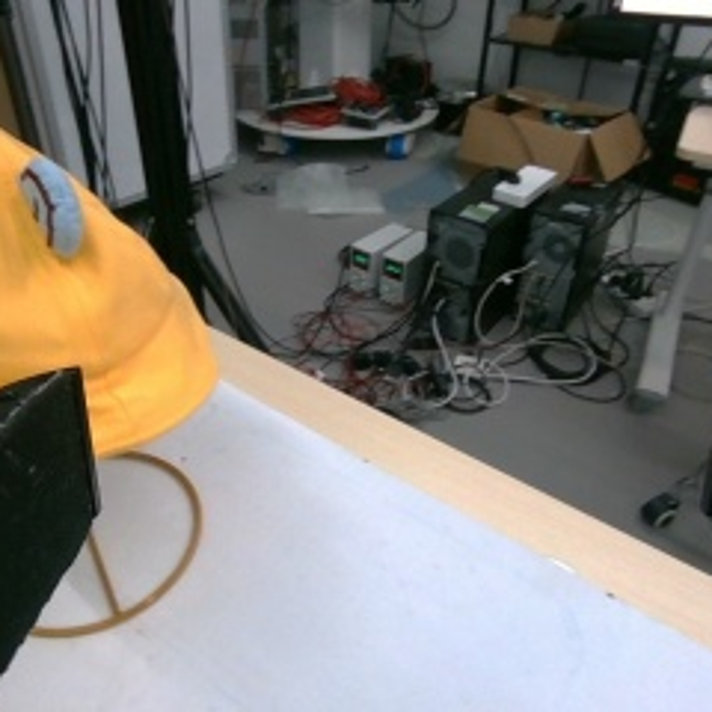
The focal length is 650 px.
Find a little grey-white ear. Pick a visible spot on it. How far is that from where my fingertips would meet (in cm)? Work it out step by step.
Where the fingertips would meet: pixel (380, 392), depth ≈ 11.2 cm
Little grey-white ear: pixel (48, 191), depth ≈ 26.5 cm
Ahead = object depth − fingertip depth = 26.5 − 11.2 = 15.3 cm
Right of the fingertips ≈ -12.5 cm
Down from the fingertips ≈ -7.4 cm
Distance = √(ahead² + right² + down²) = √(15.3² + (-12.5)² + (-7.4)²) = 21.1 cm
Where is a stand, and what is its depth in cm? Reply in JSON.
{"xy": [143, 69], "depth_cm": 129.6}
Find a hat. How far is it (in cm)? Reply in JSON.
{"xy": [4, 286], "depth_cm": 28.2}
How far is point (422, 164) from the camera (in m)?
2.850
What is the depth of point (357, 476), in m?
0.513
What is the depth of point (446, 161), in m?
2.876
